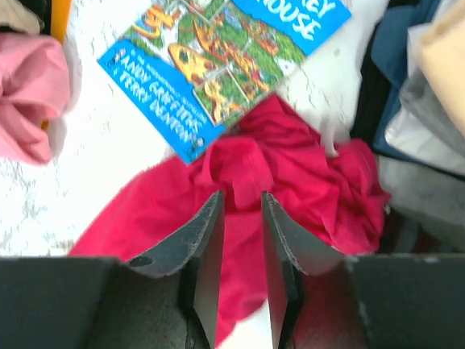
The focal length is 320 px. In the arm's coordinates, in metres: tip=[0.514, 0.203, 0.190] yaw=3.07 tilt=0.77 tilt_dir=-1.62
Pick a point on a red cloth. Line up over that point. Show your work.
Red cloth: pixel (334, 196)
Going straight down, the gripper lands at: (246, 167)
Error right in the picture ≈ 0.078 m
Error up in the picture ≈ -0.027 m
Picture right, in the arm's axes = (cos(yaw), sin(yaw)) = (cos(3.07), sin(3.07)) = (-0.997, 0.072)
Picture up, in the arm's axes = (-sin(yaw), cos(yaw)) = (-0.072, -0.997)
Move = error right × picture right + error up × picture up = 0.078 × (-0.997, 0.072) + (-0.027) × (-0.072, -0.997) = (-0.076, 0.033) m
New position = tip + move = (0.514, 0.203) + (-0.076, 0.033) = (0.438, 0.236) m
Length of the move = √((-0.076)² + 0.033²) = 0.083 m
Lined up already (within 0.02 m)? 0.083 ≥ 0.02, so no
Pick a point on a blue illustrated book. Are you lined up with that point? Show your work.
Blue illustrated book: pixel (234, 26)
Going straight down, the gripper lands at: (246, 167)
Error right in the picture ≈ -0.010 m
Error up in the picture ≈ 0.125 m
Picture right, in the arm's axes = (cos(yaw), sin(yaw)) = (cos(3.07), sin(3.07)) = (-0.997, 0.072)
Picture up, in the arm's axes = (-sin(yaw), cos(yaw)) = (-0.072, -0.997)
Move = error right × picture right + error up × picture up = -0.010 × (-0.997, 0.072) + 0.125 × (-0.072, -0.997) = (0.001, -0.125) m
New position = tip + move = (0.514, 0.203) + (0.001, -0.125) = (0.515, 0.078) m
Length of the move = √(0.001² + (-0.125)²) = 0.125 m
Lined up (within 0.02 m)? 0.125 ≥ 0.02, so no
